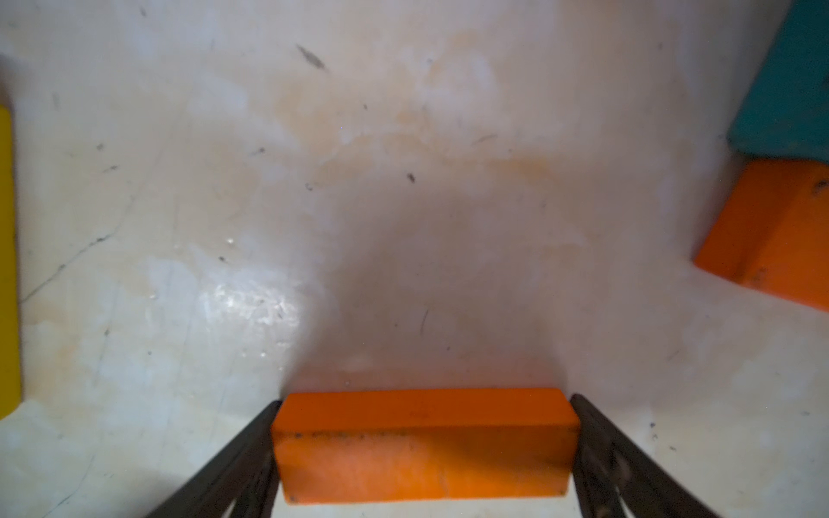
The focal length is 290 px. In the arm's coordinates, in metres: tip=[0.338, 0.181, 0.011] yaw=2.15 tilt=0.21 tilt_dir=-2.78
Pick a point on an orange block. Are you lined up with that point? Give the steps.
Orange block: at (421, 444)
Spot straight below the gripper: (415, 422)
Offset right in the image ≈ 0.001 m
Offset up in the image ≈ 0.004 m
Image right, in the arm's axes = (cos(yaw), sin(yaw)) = (cos(2.15), sin(2.15)) = (-0.547, 0.837)
Image up, in the arm's axes = (-sin(yaw), cos(yaw)) = (-0.837, -0.547)
Move = offset right × image right + offset up × image up = 0.001 × (-0.547, 0.837) + 0.004 × (-0.837, -0.547) = (-0.004, -0.001) m
Goal = tip + move = (0.338, 0.181) + (-0.004, -0.001) = (0.334, 0.180) m
Length of the move = √((-0.004)² + (-0.001)²) = 0.004 m
Lined up (within 0.02 m)? 0.004 < 0.02, so yes
